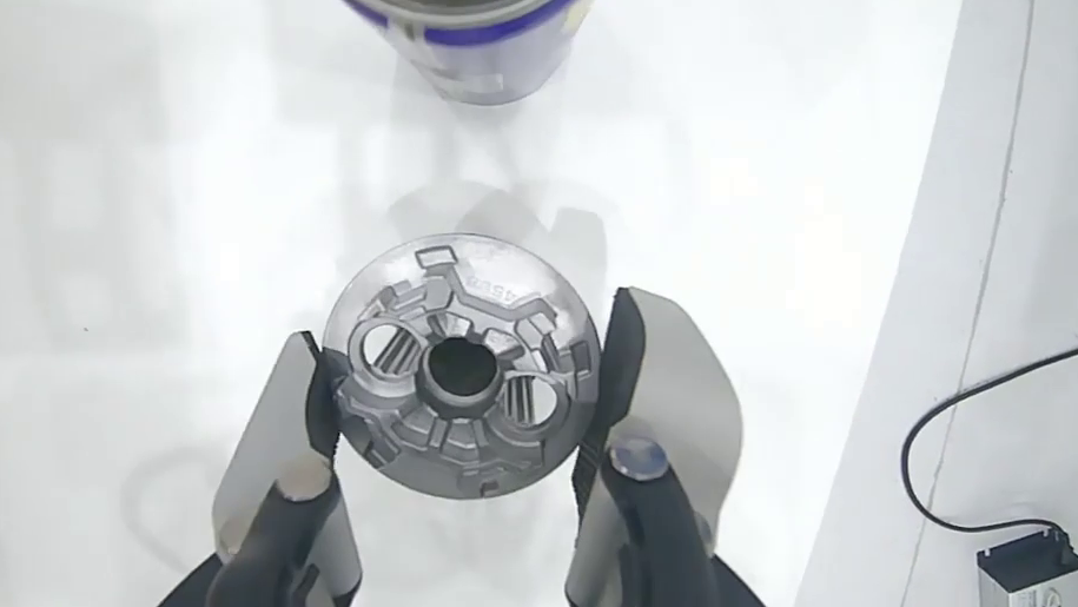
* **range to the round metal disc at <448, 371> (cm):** 11.4
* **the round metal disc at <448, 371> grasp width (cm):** 5.0
